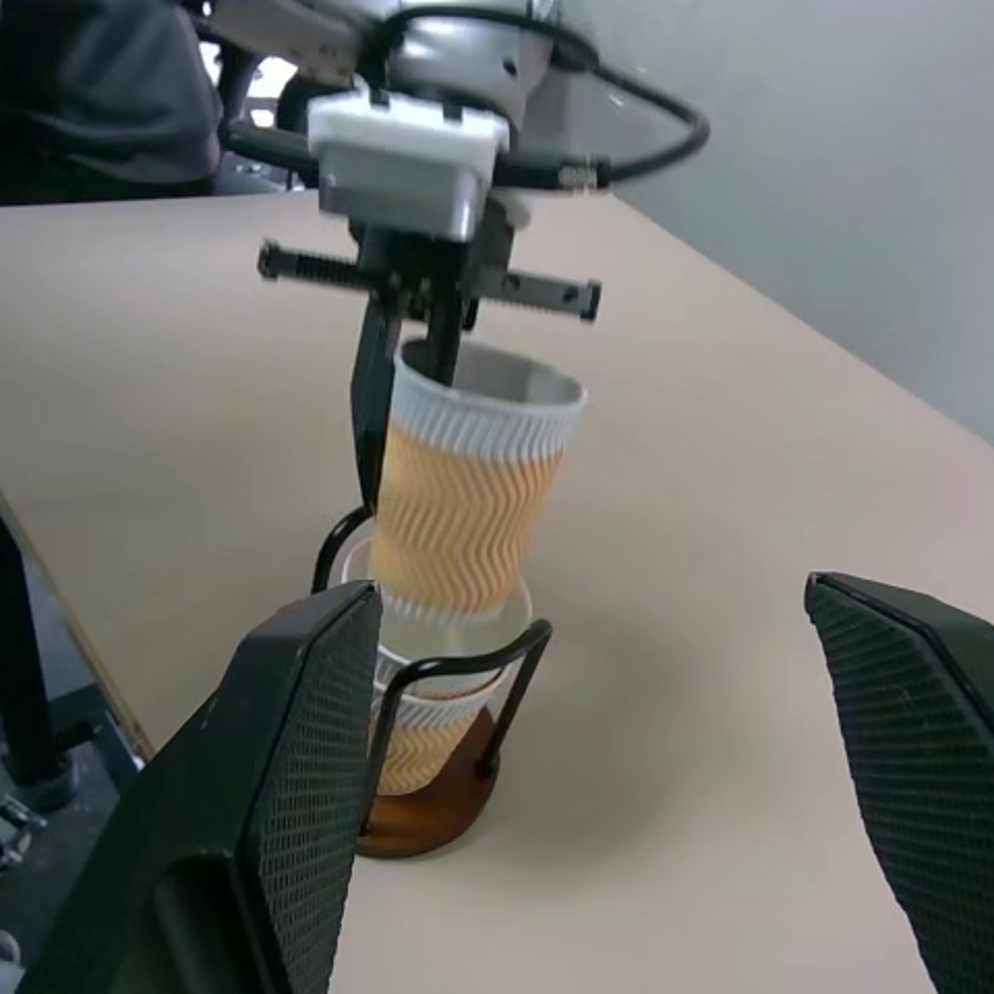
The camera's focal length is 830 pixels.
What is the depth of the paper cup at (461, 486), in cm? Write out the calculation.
Actual size: about 5.5 cm
Edges: (384, 464), (541, 509)
Size in pixels = sqrt((541 - 384)^2 + (509 - 464)^2) = 163 px
Distance from the camera = focal length * actual size / size in pixels = 830 * 5.5 / 163 = 28.0 cm
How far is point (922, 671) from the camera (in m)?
0.08
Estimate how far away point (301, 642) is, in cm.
7.8
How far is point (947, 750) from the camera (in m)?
0.07
